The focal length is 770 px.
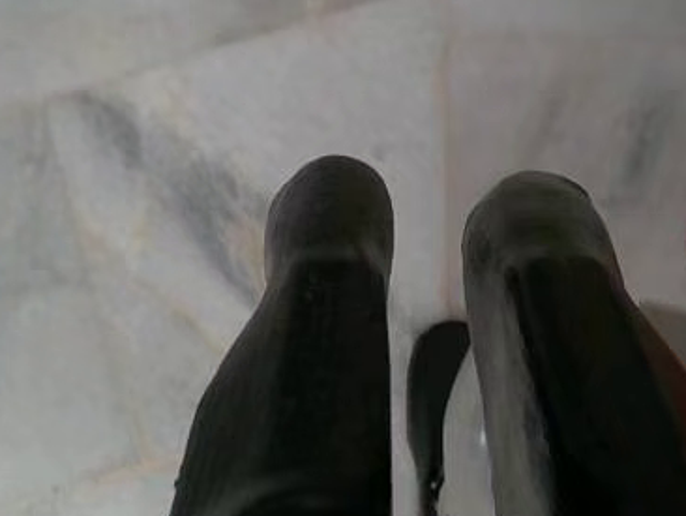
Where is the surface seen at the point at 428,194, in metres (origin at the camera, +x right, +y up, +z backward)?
(0.070, 0.052, -0.616)

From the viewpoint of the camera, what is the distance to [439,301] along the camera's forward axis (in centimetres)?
60.7

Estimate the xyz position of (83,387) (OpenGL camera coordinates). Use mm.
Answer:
(-207, -103, -628)

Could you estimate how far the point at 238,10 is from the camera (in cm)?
64.5

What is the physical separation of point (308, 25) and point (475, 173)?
19.1 cm

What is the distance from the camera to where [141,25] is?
0.651 metres

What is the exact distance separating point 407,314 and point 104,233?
25.9 centimetres

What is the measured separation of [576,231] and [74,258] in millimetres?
610

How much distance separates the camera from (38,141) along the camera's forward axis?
649 mm

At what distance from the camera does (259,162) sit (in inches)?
24.79

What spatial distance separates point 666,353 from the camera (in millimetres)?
66

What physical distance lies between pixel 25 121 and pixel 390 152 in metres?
0.315

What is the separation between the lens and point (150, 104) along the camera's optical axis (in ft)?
2.111

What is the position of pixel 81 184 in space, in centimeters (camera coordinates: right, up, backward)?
(-21.9, 6.2, -64.2)

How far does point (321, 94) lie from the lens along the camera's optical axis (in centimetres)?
63.1

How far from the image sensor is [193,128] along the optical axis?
63.8cm

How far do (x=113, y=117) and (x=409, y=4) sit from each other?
0.271 metres

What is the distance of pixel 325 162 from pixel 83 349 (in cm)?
56.9
